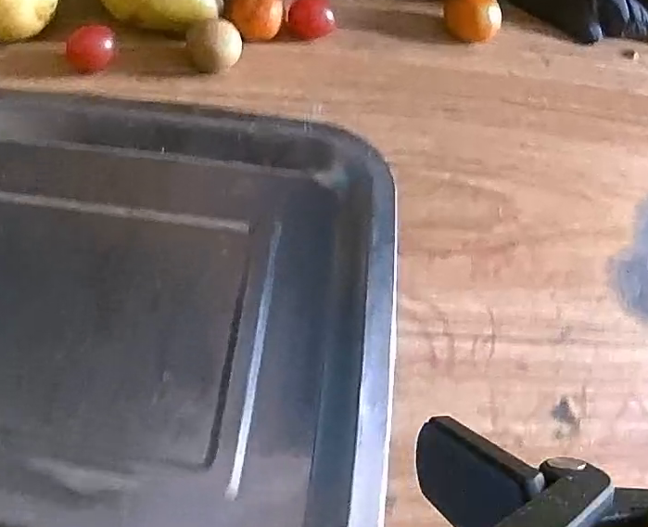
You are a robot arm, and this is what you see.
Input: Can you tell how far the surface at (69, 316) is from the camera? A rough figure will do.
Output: About 9in from the camera.
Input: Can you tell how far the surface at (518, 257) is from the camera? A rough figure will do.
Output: About 11in from the camera.
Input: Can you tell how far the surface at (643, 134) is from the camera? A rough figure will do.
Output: About 13in from the camera.
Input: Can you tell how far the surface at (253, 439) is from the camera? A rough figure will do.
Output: About 9in from the camera.
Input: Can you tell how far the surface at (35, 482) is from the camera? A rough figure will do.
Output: About 8in from the camera.
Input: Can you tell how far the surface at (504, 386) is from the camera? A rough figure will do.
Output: About 10in from the camera.
